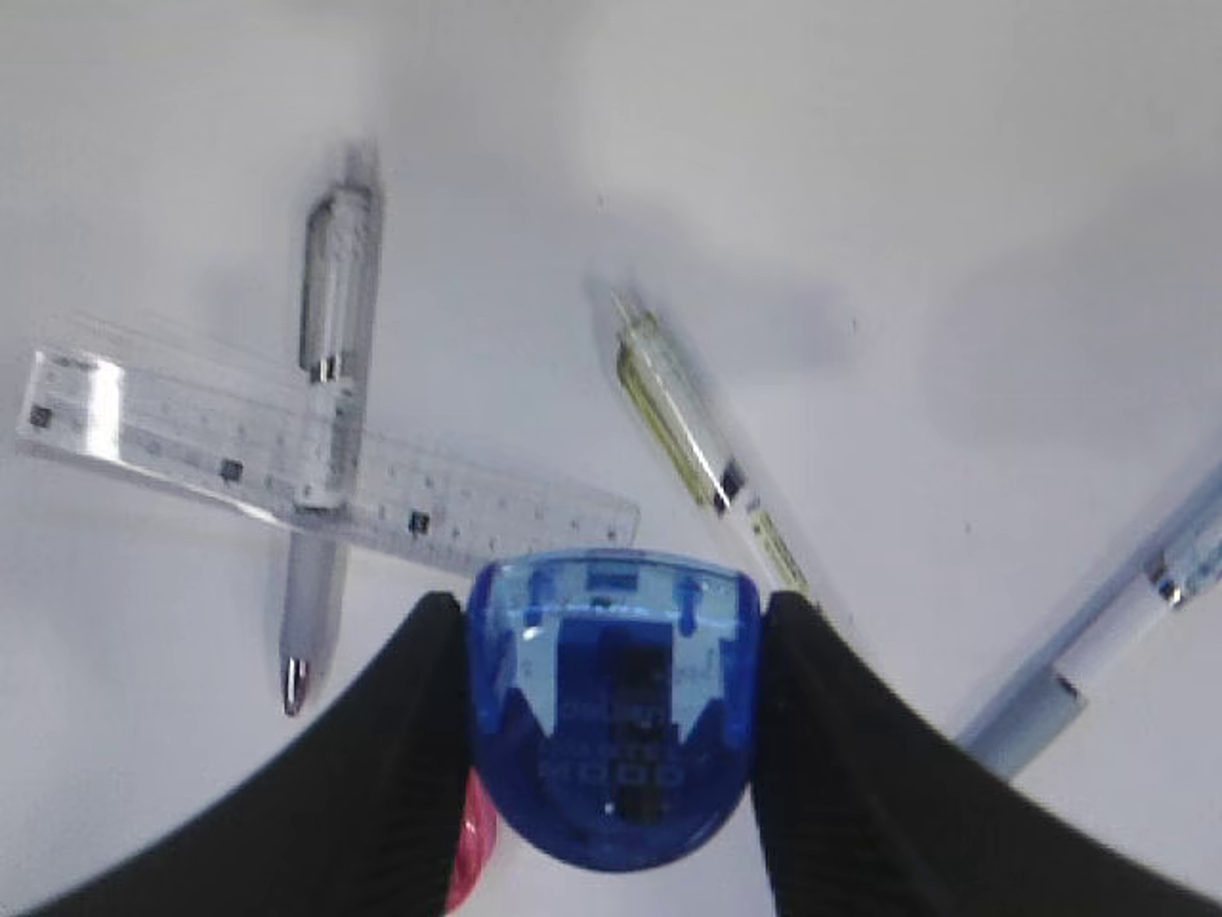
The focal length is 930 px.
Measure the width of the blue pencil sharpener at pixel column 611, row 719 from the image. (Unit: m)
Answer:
0.032 m
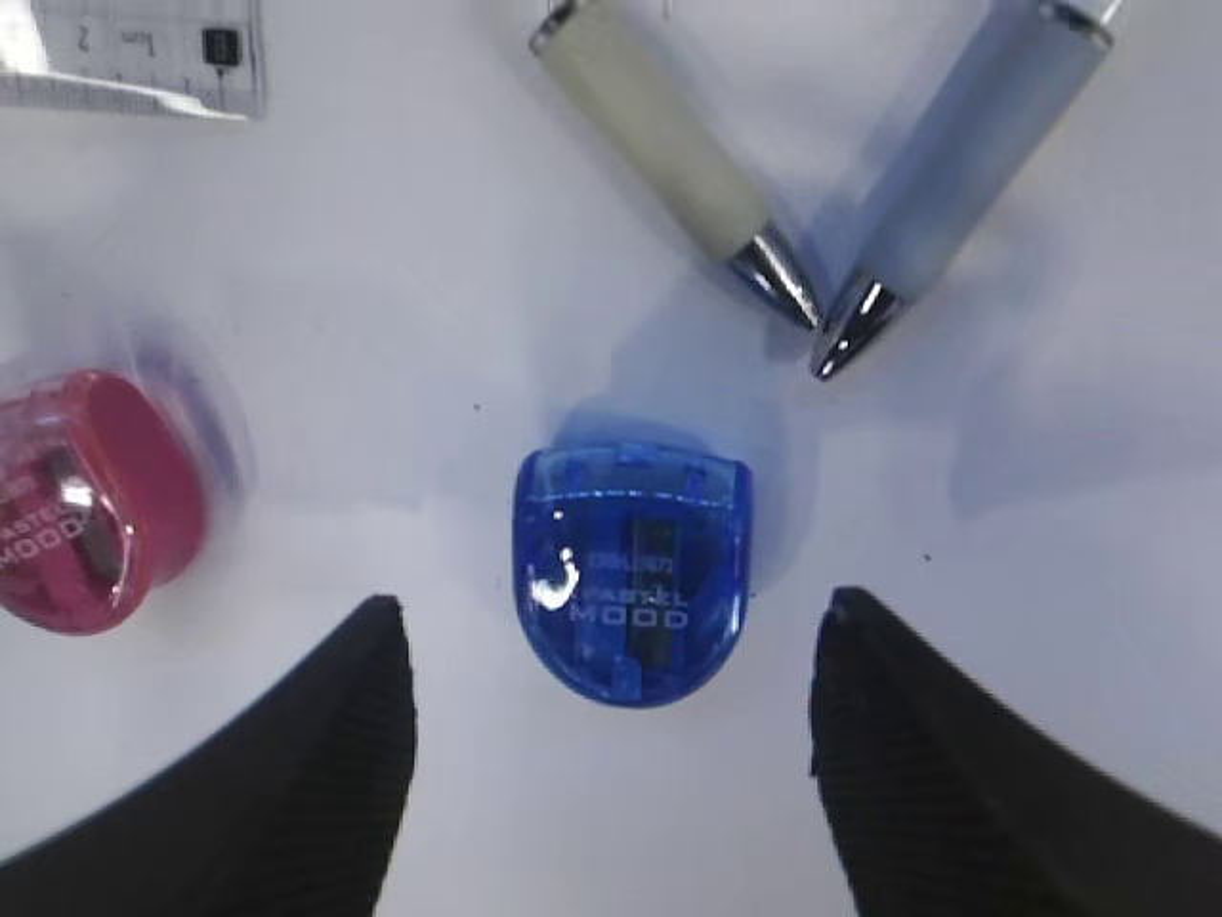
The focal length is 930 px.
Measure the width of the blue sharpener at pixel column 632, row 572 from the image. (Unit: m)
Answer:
0.036 m
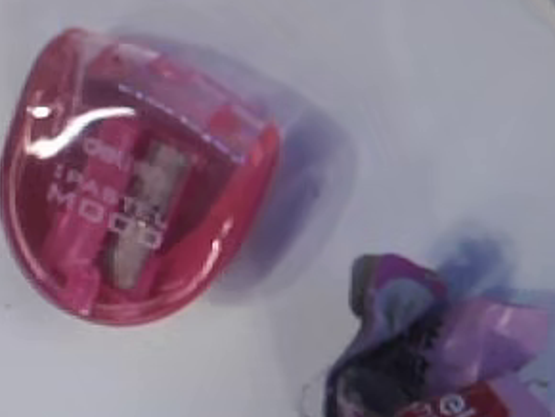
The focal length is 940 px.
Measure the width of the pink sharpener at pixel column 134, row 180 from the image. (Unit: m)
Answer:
0.038 m
